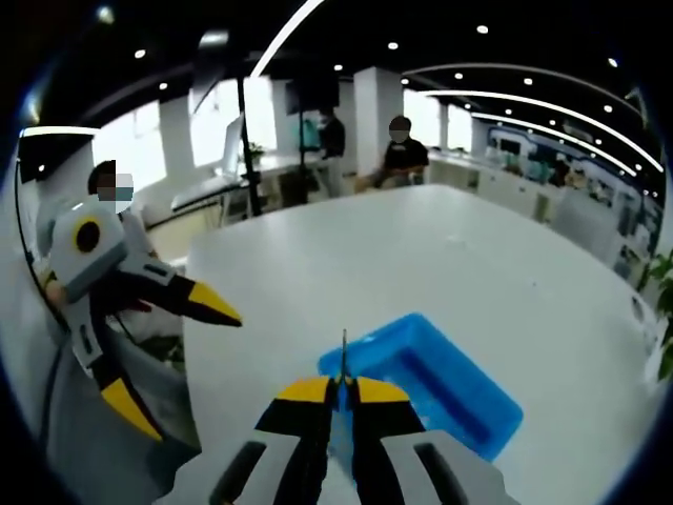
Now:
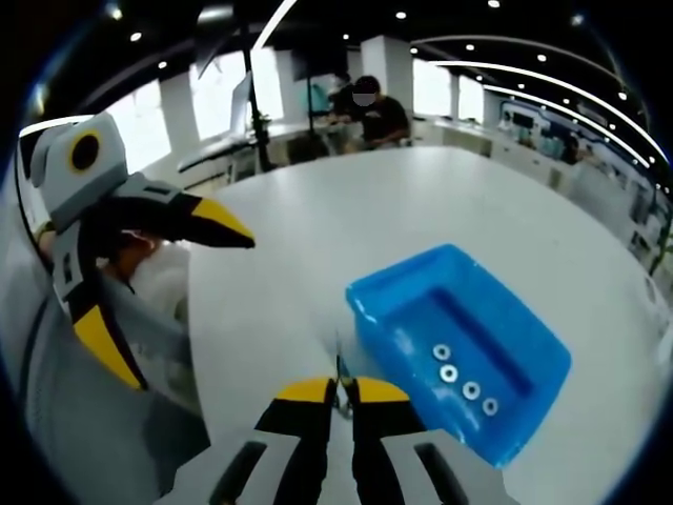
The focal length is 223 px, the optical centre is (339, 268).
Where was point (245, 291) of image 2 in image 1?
[237, 348]
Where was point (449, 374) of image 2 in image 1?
hidden
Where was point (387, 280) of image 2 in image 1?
[358, 351]
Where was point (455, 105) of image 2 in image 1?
[444, 135]
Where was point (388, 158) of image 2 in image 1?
[375, 201]
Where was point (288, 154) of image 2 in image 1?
[280, 185]
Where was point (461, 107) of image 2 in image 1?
[449, 137]
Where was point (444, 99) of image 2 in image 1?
[433, 129]
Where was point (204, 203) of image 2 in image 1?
[198, 287]
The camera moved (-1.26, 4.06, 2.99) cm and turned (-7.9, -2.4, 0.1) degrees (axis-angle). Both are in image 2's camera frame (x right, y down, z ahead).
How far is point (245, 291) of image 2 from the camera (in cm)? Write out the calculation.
In image 1: (237, 348)
Lens distortion: too large to triangulate
Depth by eye ≈ 24.5 cm
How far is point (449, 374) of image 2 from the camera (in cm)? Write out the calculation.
In image 1: hidden, so can't triangulate
Depth by eye ≈ 15.5 cm
